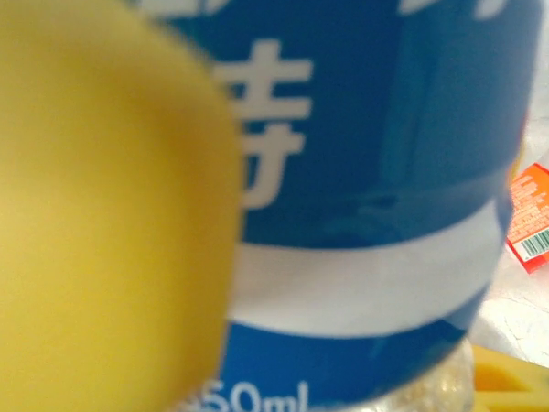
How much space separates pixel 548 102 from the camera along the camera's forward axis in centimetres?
27.6

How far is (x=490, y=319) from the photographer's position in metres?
0.245

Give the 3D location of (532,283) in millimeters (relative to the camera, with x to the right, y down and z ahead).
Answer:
(171, 51, 237)

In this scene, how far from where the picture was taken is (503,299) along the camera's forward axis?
0.244m

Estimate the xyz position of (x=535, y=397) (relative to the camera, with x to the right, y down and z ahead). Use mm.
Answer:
(42, 31, 57)

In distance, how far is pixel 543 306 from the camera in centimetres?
22.7

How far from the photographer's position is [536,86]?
28.8 centimetres

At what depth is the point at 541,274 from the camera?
235 mm

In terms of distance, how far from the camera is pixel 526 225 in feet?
0.663

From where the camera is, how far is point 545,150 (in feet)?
0.866

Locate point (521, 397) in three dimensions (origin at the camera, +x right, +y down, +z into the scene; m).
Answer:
(0.040, 0.031, 0.057)

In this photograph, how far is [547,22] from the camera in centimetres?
30.3
